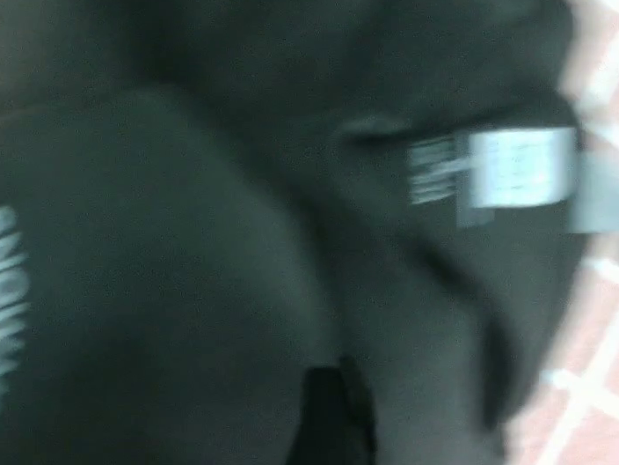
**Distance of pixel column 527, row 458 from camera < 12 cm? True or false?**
false

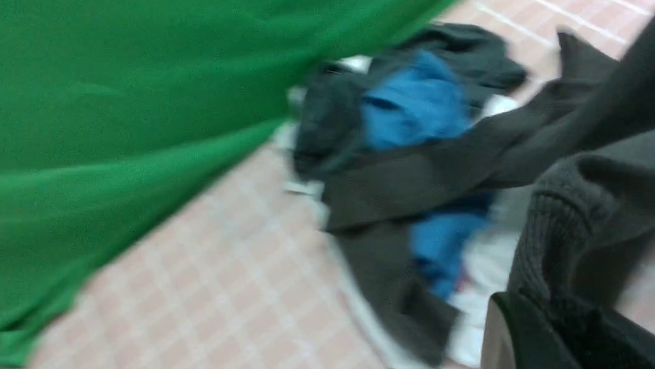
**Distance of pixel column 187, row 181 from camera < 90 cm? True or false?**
true

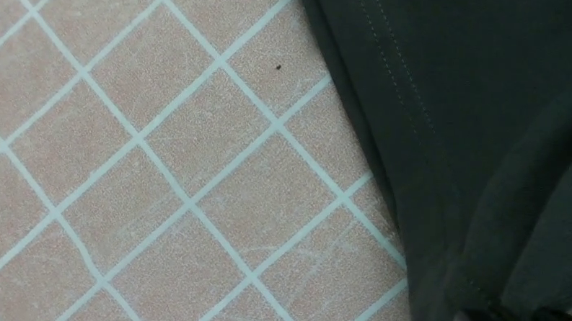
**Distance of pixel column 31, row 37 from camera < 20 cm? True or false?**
false

